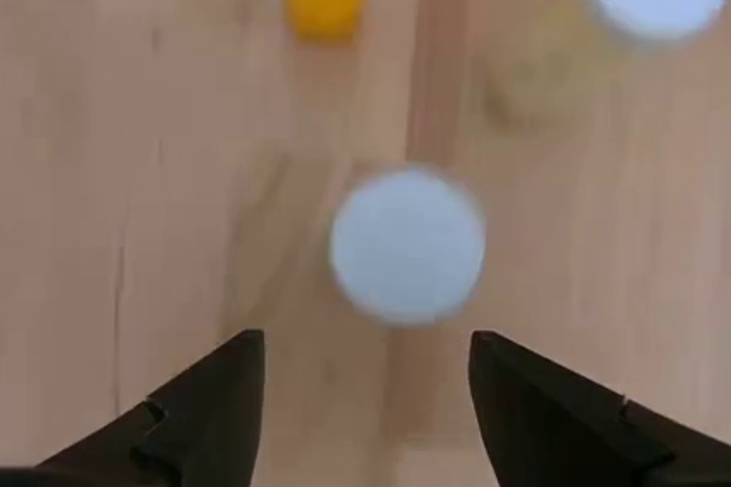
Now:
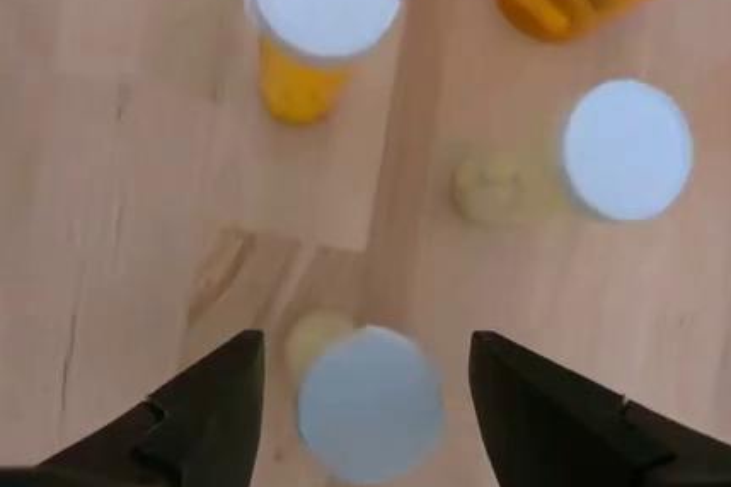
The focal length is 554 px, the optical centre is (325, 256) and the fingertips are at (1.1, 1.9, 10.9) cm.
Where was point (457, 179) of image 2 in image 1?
[493, 79]
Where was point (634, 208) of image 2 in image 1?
[671, 19]
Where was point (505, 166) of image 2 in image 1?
[538, 49]
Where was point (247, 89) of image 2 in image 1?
[275, 9]
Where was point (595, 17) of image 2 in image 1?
out of view
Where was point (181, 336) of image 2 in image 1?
[226, 251]
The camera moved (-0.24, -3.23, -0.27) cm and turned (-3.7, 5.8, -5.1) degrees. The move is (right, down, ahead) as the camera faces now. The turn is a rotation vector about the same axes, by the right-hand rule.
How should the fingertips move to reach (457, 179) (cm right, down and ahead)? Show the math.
Same point in image 1: (493, 79)
Lens distortion: small
Corrected for the turn = (493, 79) rotated by (3.7, -5.8, 5.1) degrees = (453, 57)
Parallax in y = 57 − 179 = -122 px
Pixels from centre = 57 − 256 = -199 px
Depth = (focal length × move down − pixels from centre × move ahead) / parallax = (554 × (-3.23) − (-199) × (-0.27)) / (-122) = (-1789.42 − 53.73) / (-122) = -1843.15 / (-122) = 15.1 cm
Right of the camera = (x − centre x) × depth / focal length = (457 − 325) × 15.1 / 554 = 3.6 cm
Down from the camera = (y − centre y) × depth / focal length = (179 − 256) × 15.1 / 554 = -2.1 cm
Offset = (right, down, depth) − fingertips = (3.6, -2.1, 15.1) − (1.1, 1.9, 10.9) = (2.5, -4.0, 4.2) cm
Between the fingers? no
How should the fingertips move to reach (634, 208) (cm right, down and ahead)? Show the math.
Same point in image 1: (671, 19)
Lens distortion: small
Corrected for the turn = (671, 19) rotated by (3.7, -5.8, 5.1) degrees = (626, 19)
Parallax in y = 19 − 208 = -189 px
Pixels from centre = 19 − 256 = -237 px
Depth = (focal length × move down − pixels from centre × move ahead) / parallax = (554 × (-3.23) − (-237) × (-0.27)) / (-189) = (-1789.42 − 63.99) / (-189) = -1853.41 / (-189) = 9.8 cm
Right of the camera = (x − centre x) × depth / focal length = (634 − 325) × 9.8 / 554 = 5.5 cm
Down from the camera = (y − centre y) × depth / focal length = (208 − 256) × 9.8 / 554 = -0.8 cm
Offset = (right, down, depth) − fingertips = (5.5, -0.8, 9.8) − (1.1, 1.9, 10.9) = (4.4, -2.7, -1.1) cm
Between the fingers? no
